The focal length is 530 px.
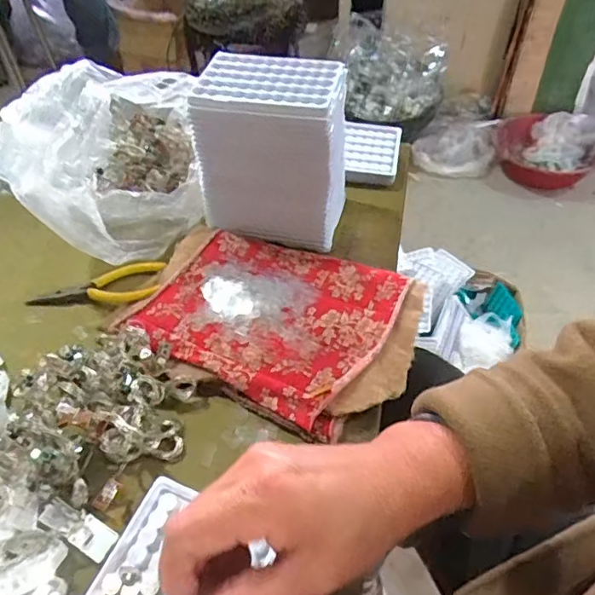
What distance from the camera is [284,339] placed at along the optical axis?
17.05 inches

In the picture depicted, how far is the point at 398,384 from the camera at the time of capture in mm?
411

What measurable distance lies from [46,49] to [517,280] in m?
2.086

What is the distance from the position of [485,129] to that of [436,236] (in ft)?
1.619

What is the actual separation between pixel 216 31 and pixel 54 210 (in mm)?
1406

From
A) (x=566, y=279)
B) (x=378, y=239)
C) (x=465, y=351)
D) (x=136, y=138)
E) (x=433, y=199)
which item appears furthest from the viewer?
(x=433, y=199)

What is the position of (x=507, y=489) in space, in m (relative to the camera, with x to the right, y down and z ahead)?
(0.107, 0.098, 0.270)

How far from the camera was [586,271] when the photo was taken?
1.454m

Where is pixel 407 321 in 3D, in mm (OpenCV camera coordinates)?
(91, 20, 439)

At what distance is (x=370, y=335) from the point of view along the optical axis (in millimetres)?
433

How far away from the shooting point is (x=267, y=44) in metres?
1.675

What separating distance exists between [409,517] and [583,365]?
0.133m

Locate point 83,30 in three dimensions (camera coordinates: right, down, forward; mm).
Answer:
(-858, -1074, 2127)

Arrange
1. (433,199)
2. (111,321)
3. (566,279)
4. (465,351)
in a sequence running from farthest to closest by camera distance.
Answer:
(433,199) → (566,279) → (465,351) → (111,321)

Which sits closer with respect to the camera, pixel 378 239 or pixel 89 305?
pixel 89 305

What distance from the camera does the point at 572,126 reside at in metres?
1.752

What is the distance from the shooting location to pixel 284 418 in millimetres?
394

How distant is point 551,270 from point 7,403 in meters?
1.395

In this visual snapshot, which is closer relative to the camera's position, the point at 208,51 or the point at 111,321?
the point at 111,321

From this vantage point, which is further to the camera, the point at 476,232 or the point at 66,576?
the point at 476,232

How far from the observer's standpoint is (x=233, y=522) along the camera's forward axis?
8.99 inches

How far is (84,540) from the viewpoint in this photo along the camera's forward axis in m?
0.336

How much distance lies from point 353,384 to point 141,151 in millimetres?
362
